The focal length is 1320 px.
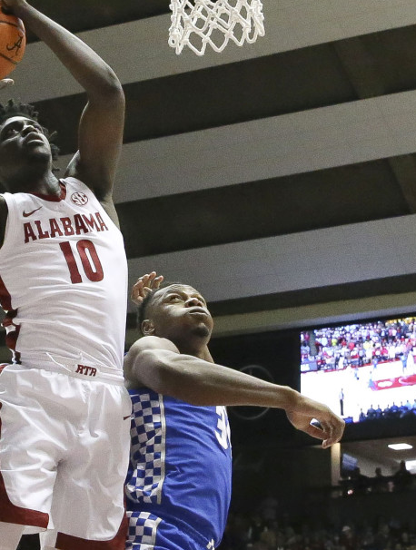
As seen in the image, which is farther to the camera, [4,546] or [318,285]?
[318,285]

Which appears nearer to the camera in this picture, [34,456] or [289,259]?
[34,456]

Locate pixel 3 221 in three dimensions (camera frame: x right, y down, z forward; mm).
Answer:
(-659, -172, 4240)

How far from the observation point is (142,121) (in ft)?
76.9

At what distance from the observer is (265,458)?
3242cm

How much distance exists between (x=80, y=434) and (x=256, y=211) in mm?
20510

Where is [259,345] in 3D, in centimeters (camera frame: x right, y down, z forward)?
(102, 139, 2620)

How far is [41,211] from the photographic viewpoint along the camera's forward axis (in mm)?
4297

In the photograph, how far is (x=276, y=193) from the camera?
24018 millimetres

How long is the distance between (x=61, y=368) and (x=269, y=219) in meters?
20.4

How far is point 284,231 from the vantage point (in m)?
24.4

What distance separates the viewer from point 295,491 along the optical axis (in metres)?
32.1

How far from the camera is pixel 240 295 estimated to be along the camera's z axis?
25.2 metres

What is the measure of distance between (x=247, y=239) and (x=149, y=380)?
2063 centimetres

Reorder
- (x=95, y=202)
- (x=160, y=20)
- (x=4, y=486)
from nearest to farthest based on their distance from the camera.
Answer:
(x=4, y=486)
(x=95, y=202)
(x=160, y=20)

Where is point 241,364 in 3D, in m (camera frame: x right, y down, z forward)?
(0.66, 1.77, 26.20)

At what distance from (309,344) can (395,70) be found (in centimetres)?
530

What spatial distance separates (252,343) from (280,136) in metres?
5.19

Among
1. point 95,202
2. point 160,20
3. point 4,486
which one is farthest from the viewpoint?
point 160,20

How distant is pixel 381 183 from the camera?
922 inches

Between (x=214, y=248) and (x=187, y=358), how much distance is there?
67.3 feet

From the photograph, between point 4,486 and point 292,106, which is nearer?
point 4,486

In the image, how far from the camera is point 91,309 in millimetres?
4204
